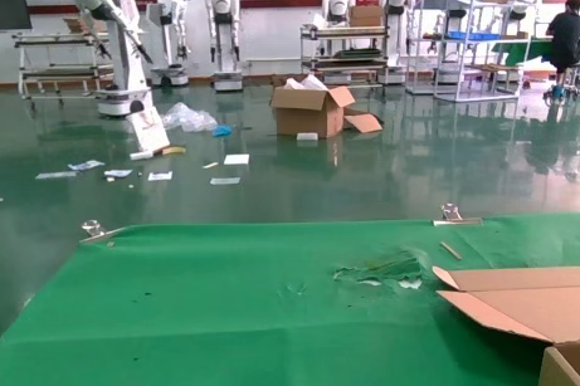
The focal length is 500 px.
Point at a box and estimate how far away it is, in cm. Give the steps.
Pixel: (362, 15)
Edges: (351, 16), (383, 16)
Apparent span = 383 - 351 = 32 px
True span ~ 31.5 cm
Distance from the camera = focal length * true span / apparent span = 500 * 31.5 / 32 = 492.2 cm
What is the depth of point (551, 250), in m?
0.719
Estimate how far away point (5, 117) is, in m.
4.729
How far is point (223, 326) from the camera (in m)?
0.544
